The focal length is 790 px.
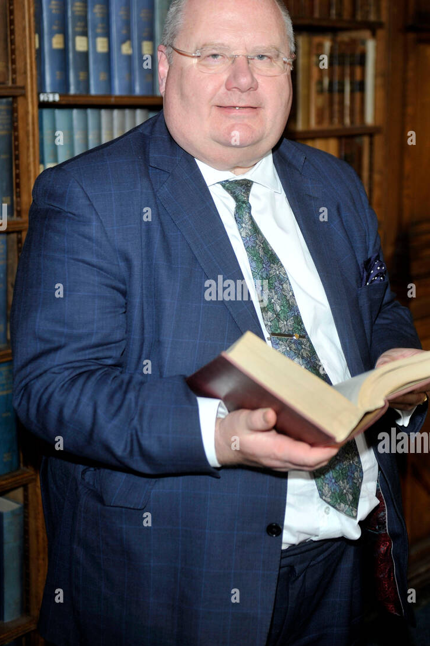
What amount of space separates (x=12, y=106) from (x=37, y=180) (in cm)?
66

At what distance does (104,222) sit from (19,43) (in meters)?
0.84

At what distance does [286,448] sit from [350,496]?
0.41 m

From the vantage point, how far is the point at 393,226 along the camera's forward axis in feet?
9.51

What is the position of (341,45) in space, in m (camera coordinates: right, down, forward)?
(0.42, -0.93, 2.65)

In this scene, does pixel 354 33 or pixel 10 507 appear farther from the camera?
pixel 354 33

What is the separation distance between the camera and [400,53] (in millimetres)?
2785

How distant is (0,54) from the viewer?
194 centimetres

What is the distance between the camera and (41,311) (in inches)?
51.1

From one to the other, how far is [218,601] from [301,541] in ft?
0.67

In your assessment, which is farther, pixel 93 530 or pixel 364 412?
pixel 93 530

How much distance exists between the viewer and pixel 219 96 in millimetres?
1438

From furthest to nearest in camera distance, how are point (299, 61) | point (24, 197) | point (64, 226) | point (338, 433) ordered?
point (299, 61)
point (24, 197)
point (64, 226)
point (338, 433)

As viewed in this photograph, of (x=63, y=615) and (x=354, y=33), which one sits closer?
(x=63, y=615)

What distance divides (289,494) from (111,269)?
0.51 m

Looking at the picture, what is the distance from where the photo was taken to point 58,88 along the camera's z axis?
6.85ft

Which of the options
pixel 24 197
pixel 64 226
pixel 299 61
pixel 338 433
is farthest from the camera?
pixel 299 61

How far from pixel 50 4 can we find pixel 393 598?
5.40ft

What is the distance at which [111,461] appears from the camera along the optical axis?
1.29 metres

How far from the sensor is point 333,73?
266cm

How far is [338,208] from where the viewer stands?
1724 mm

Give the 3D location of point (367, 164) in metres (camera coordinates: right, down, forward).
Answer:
(0.55, -0.57, 2.83)

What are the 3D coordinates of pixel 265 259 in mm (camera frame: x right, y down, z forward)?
(94, -119, 1489)
